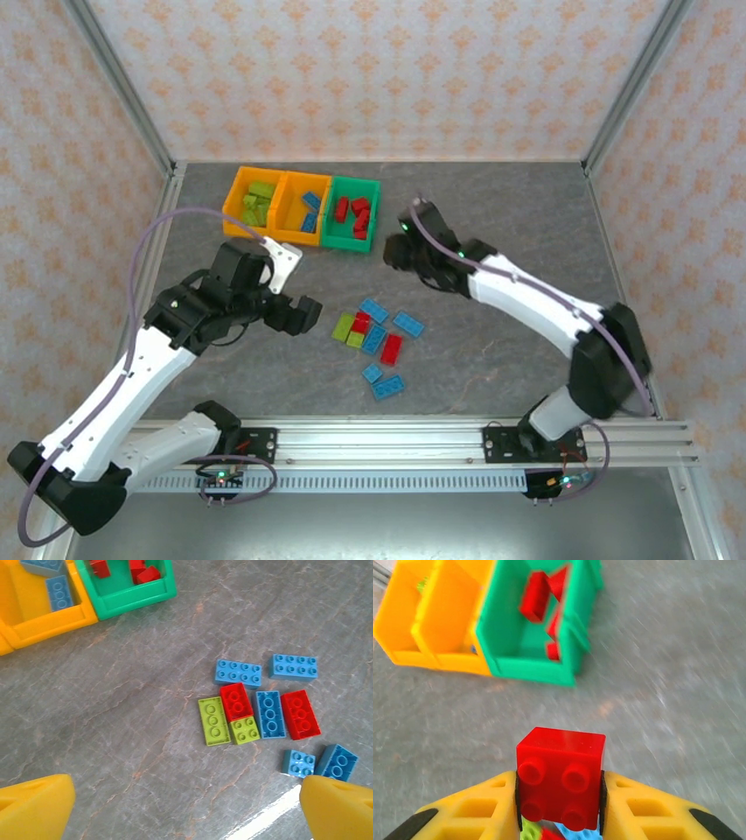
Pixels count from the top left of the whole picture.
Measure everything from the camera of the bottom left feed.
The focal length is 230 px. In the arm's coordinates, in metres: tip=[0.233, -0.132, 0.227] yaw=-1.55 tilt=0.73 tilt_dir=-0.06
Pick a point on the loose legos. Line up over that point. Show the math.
Loose legos: at (270, 714)
Going straight down, the gripper lands at: (176, 771)
Error right in the picture ~ 0.128 m
Error up in the picture ~ 0.074 m
Picture right, in the arm's axes = (cos(yaw), sin(yaw)) = (cos(-1.55), sin(-1.55)) = (0.021, -1.000)
Picture up, in the arm's axes = (-sin(yaw), cos(yaw)) = (1.000, 0.021)
Move = error right * picture right + error up * picture up = 0.128 * (0.021, -1.000) + 0.074 * (1.000, 0.021) = (0.077, -0.126) m
Target = tip + move = (0.233, -0.132) + (0.077, -0.126) = (0.310, -0.258) m
Length of the move = sqrt(0.077**2 + (-0.126)**2) = 0.148 m
Already lined up (within 0.02 m)? 0.148 >= 0.02, so no
